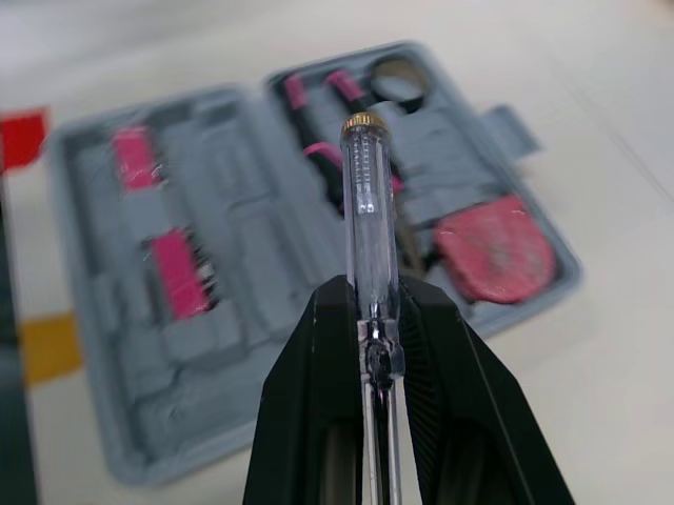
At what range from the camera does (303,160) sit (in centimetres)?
23.5

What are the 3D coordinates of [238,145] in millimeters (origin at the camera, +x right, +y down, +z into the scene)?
(-59, -63, 242)

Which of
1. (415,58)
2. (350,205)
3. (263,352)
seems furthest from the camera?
(415,58)

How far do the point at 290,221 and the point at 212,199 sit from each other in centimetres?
4.6

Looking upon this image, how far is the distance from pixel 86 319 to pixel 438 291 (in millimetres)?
176

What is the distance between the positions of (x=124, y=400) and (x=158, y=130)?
0.153 m

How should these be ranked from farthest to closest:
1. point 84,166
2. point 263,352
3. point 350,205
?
point 84,166 > point 263,352 > point 350,205

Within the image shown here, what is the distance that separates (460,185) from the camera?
241mm

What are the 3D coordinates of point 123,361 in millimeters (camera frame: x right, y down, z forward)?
(-98, 50, 187)

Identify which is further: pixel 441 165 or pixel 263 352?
pixel 441 165

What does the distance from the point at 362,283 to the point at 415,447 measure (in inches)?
1.42

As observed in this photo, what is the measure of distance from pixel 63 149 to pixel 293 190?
0.447 ft

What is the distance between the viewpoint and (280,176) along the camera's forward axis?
22.7 cm

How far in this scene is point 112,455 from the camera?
0.166m

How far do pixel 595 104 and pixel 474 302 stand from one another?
0.204 metres

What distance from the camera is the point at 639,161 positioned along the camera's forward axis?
11.05 inches

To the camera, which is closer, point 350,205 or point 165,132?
point 350,205

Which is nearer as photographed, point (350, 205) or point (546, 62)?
point (350, 205)

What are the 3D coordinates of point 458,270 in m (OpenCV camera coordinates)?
(0.062, 0.009, 0.211)

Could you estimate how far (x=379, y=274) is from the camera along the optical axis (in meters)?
0.096

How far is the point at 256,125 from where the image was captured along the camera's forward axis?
24.2cm

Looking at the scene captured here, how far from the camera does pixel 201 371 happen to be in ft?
0.604

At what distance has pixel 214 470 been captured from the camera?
0.582ft
